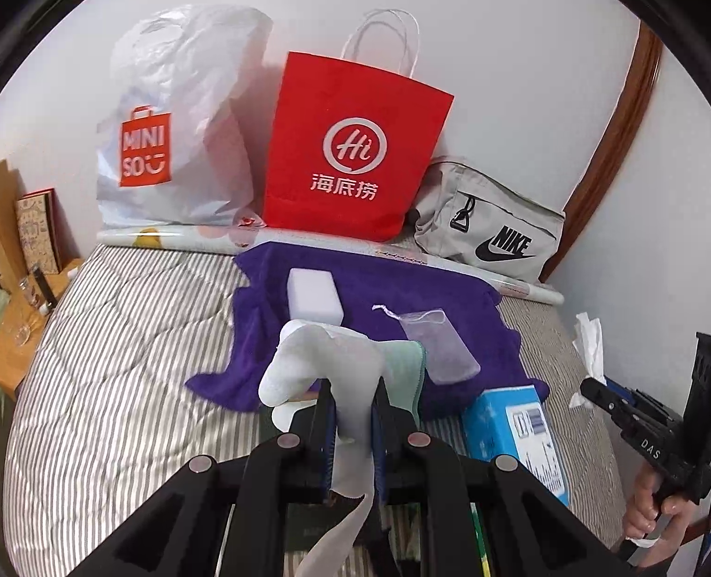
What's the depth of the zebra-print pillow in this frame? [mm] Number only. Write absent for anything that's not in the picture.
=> absent
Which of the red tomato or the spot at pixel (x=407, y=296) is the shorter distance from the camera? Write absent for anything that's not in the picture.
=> absent
Say whether the purple fleece cloth @ (x=370, y=287) is located less than 280 mm from the camera that shot this. Write absent for anything that's not in the picture.
=> No.
Is the spot at pixel (x=353, y=156) at a shallower depth than the white rectangular sponge block? Write absent for anything that's not in the picture.
=> No.
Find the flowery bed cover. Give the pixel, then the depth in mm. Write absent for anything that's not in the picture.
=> absent
Is the striped quilted bed @ (x=113, y=342) farther from the camera than the spot at pixel (x=439, y=92), or is it the other way around? Write absent for anything that's not in the picture.
=> spot at pixel (x=439, y=92)
